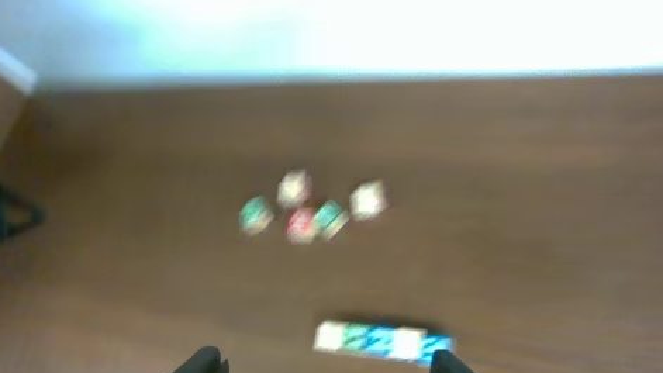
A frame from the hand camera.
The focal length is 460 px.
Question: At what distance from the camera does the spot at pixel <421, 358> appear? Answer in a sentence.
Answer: Seen from the camera, the spot at pixel <421, 358> lies at a depth of 50.7 centimeters.

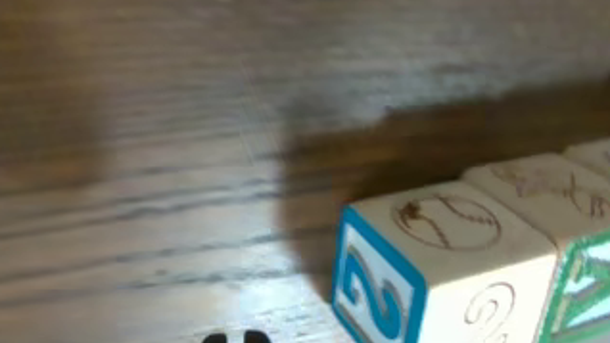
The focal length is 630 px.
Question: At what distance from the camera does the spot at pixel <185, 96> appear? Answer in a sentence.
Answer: Seen from the camera, the spot at pixel <185, 96> lies at a depth of 10.5 centimeters.

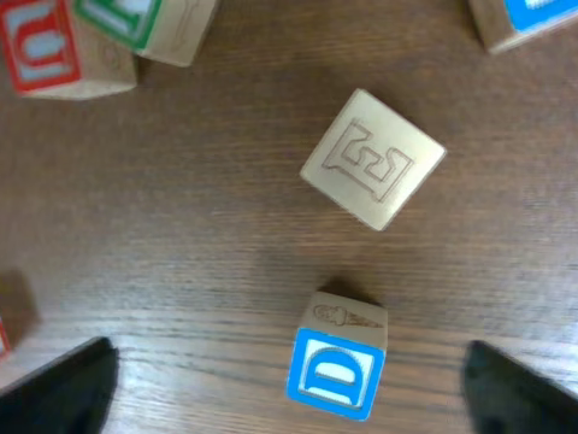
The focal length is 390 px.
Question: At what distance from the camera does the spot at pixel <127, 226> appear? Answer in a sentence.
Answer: Seen from the camera, the spot at pixel <127, 226> lies at a depth of 17.6 centimeters.

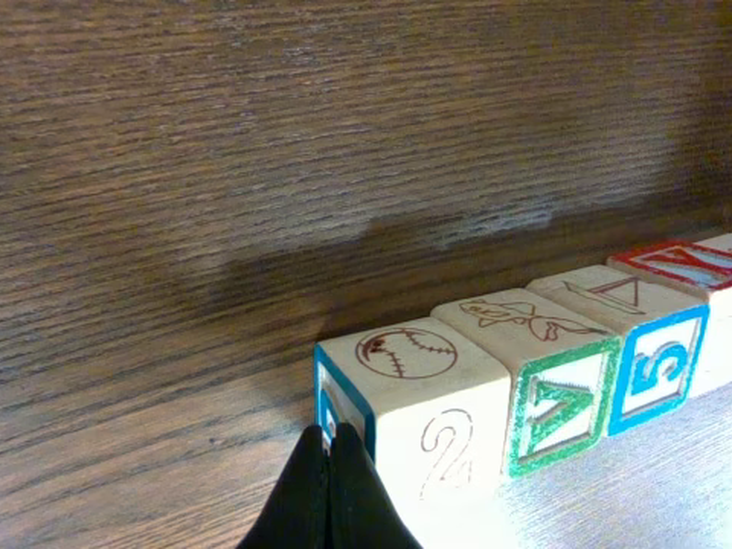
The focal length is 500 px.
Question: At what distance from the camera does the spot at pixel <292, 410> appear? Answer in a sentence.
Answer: Seen from the camera, the spot at pixel <292, 410> lies at a depth of 11.4 centimeters.

